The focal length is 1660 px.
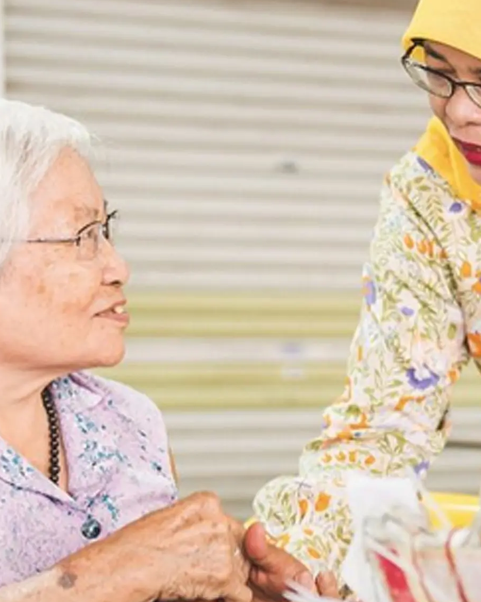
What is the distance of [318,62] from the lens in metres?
6.42

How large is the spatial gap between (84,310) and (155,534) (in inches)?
14.4

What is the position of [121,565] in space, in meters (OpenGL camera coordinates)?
(-0.15, -0.33, -2.10)

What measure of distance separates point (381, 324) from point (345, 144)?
3.95 metres

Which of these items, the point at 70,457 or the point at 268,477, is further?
the point at 268,477

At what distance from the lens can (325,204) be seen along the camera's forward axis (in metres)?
6.55

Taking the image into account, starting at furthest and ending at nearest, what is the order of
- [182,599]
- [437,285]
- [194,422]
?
[194,422], [437,285], [182,599]

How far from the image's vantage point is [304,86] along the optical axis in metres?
6.42

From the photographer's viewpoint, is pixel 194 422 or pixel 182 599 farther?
pixel 194 422

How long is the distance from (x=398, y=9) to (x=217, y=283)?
1.30 metres

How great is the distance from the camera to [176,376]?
6.20 metres

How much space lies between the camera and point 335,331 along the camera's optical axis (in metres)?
6.54

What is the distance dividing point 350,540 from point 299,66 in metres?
4.18

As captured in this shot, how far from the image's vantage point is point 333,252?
6.56m

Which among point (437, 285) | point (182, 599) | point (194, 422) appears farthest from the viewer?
point (194, 422)

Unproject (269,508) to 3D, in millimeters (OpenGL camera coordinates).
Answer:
(43, -304, -2433)

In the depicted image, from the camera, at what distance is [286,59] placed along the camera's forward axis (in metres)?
6.35

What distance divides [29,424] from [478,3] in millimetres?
893

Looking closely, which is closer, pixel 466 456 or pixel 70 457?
pixel 70 457

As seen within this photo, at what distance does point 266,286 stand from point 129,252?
58 cm

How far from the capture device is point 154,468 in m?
2.52

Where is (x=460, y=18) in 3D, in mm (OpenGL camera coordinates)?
(323, 415, -2435)

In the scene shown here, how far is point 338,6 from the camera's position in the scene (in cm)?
639
